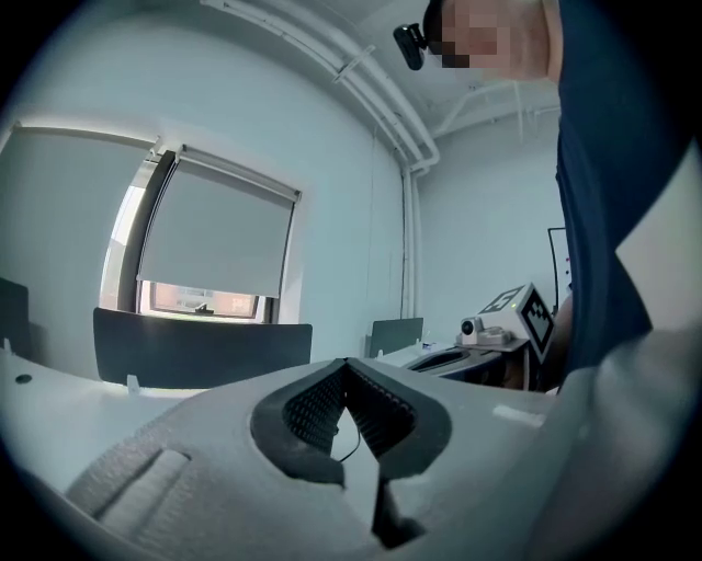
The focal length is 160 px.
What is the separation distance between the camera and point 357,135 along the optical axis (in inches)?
47.81

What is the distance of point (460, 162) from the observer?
4.940ft

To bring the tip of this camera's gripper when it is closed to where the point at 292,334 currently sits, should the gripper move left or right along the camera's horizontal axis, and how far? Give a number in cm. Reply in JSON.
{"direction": "left", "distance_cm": 24.6}

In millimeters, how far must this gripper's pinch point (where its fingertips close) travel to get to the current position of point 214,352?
592

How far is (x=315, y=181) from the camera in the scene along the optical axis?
0.90 metres

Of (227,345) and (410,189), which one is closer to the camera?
(227,345)

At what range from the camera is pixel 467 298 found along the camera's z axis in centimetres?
134.8

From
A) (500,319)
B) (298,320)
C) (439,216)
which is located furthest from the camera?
(439,216)

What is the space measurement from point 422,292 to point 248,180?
1716 millimetres

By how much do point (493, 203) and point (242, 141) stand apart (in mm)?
2077

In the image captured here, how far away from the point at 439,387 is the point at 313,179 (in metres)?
1.08

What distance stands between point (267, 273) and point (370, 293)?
0.69 meters

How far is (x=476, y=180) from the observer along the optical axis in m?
1.38

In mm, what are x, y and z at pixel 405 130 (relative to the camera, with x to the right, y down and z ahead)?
(553, -1492, 1287)

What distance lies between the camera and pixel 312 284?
830 mm

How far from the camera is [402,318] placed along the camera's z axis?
148.7 cm

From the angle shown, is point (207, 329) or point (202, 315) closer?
point (207, 329)

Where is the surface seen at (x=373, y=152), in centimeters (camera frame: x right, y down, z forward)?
(22.6, -123.0, 137.2)

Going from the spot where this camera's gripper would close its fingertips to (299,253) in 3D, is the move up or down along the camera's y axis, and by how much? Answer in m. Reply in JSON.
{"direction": "up", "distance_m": 0.188}

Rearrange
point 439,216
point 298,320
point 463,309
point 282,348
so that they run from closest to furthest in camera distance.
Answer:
point 282,348
point 298,320
point 463,309
point 439,216

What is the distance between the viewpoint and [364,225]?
3.906ft

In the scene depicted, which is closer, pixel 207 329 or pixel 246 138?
pixel 207 329

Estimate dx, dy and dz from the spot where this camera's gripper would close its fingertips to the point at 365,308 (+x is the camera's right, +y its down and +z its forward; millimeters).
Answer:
(100, 150, 1023)

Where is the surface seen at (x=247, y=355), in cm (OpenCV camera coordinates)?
(-37.0, 27.6, 51.0)

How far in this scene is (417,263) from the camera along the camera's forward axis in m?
1.62

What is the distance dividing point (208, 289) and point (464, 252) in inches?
77.76

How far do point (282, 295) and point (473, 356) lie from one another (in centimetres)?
93.1
